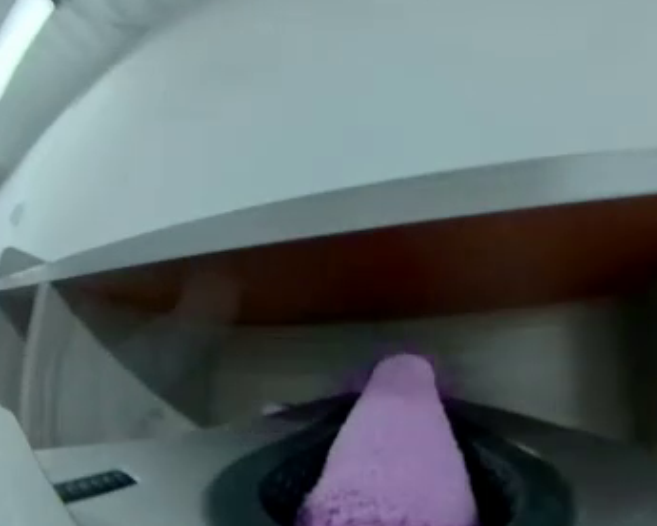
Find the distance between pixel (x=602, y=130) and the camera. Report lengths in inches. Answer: Roughly 6.0 in
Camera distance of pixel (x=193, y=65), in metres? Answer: Roughly 0.547 m
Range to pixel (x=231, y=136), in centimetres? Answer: Roughly 35.3 cm
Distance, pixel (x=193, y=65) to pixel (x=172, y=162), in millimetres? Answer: Roughly 326 mm
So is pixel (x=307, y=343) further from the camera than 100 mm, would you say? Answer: Yes
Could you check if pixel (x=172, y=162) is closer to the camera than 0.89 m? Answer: Yes
